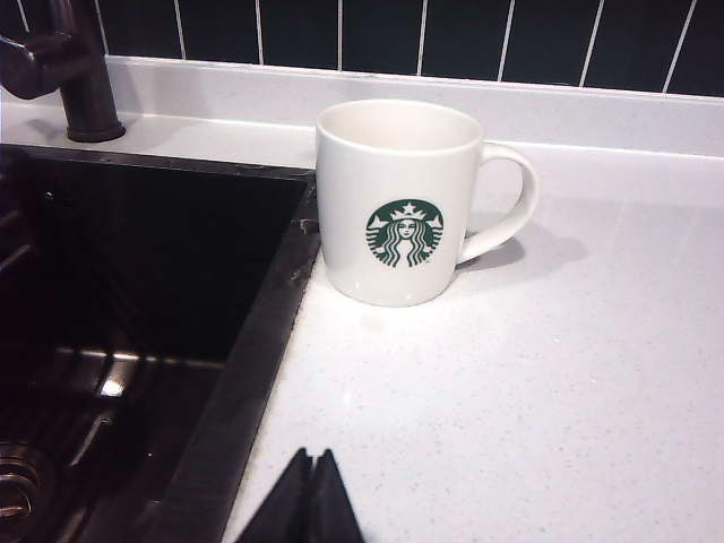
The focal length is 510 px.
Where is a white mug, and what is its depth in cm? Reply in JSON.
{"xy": [398, 161], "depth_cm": 23.3}
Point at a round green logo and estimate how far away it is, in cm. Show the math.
Location: (405, 226)
Opposite edges: (367, 233), (441, 233)
Span in pixels = 441 - 367 = 74 px
True span: about 3.8 cm
Depth = focal length * true span / span in pixels = 510 * 3.8 / 74 = 26.2 cm
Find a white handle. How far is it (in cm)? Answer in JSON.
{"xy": [479, 243], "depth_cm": 30.6}
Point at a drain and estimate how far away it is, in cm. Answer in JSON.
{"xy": [26, 474], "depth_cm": 41.2}
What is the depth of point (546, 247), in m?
0.35
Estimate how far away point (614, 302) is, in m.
0.30
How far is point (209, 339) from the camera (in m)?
0.50
